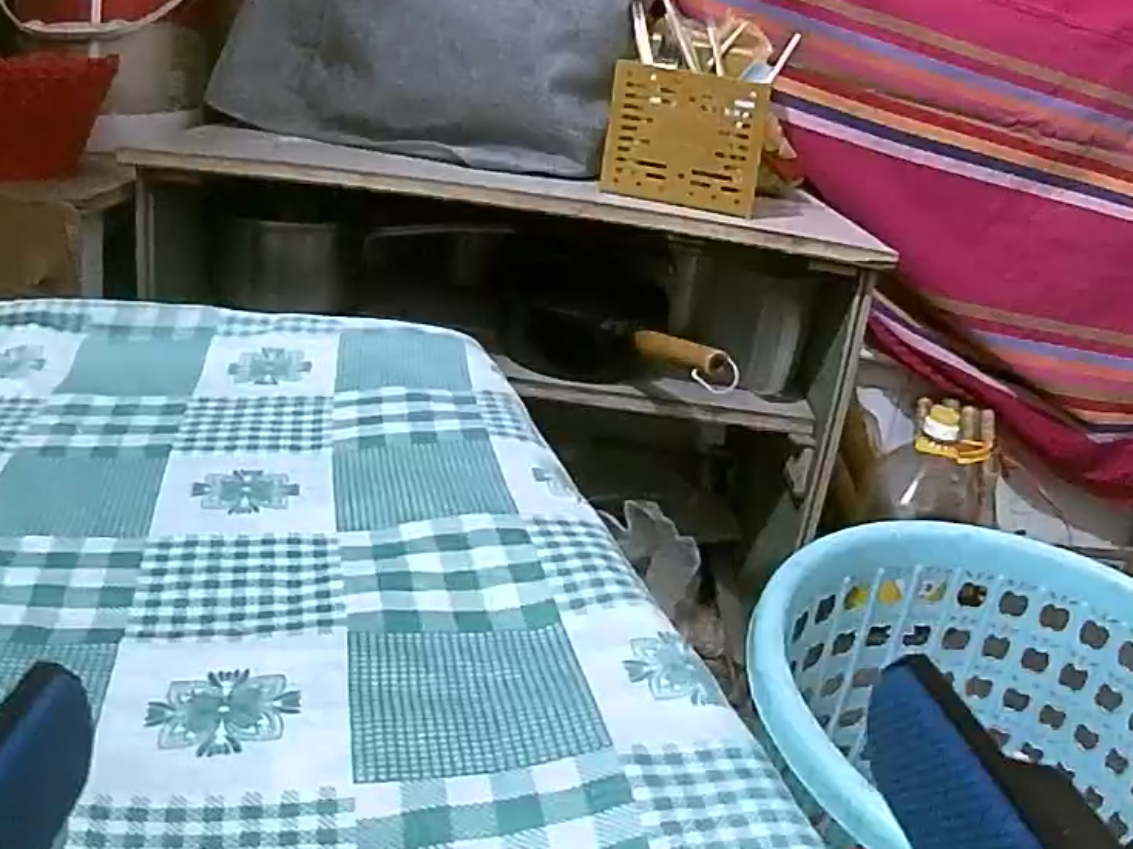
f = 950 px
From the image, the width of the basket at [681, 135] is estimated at 15 centimeters.
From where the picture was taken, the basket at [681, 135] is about 88 centimeters away.
